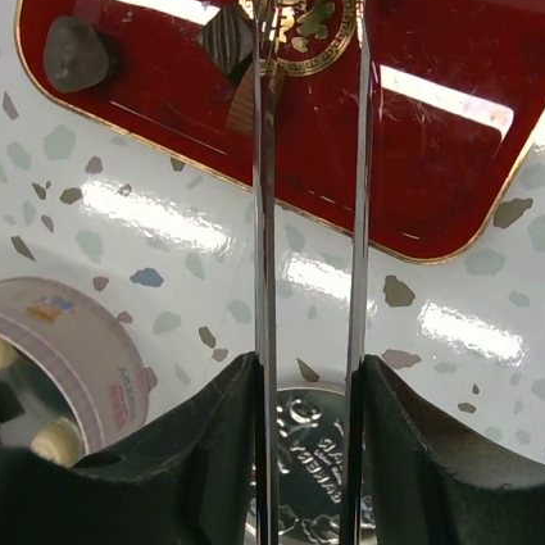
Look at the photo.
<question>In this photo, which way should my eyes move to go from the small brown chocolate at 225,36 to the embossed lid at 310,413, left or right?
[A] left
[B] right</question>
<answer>B</answer>
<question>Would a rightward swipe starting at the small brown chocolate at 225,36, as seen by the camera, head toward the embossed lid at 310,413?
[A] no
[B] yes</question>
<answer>B</answer>
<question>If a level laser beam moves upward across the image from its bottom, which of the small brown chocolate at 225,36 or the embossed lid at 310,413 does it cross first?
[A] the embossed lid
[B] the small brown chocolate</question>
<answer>A</answer>
